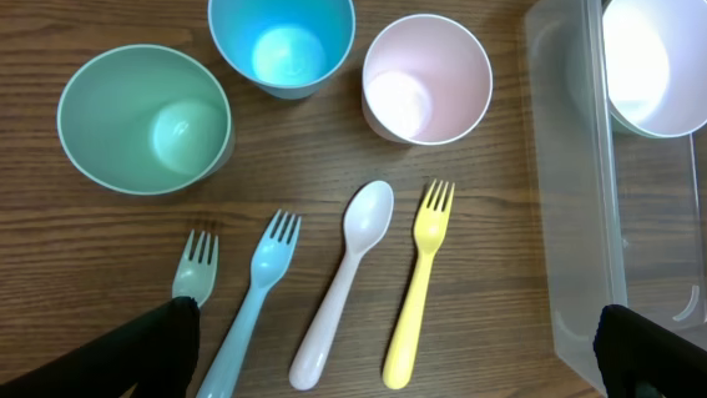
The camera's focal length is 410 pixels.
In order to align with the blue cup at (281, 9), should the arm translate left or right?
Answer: Left.
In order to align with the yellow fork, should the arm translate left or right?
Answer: Right.
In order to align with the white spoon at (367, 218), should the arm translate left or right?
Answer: Left.
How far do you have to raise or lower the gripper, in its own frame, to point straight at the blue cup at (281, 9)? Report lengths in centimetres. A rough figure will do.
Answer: Up by 5 cm.
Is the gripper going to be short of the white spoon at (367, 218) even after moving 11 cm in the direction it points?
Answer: Yes.
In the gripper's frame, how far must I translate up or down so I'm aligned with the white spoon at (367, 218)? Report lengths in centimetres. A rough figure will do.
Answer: Down by 9 cm.
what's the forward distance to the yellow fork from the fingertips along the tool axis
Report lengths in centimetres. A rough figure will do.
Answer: ~20 cm.
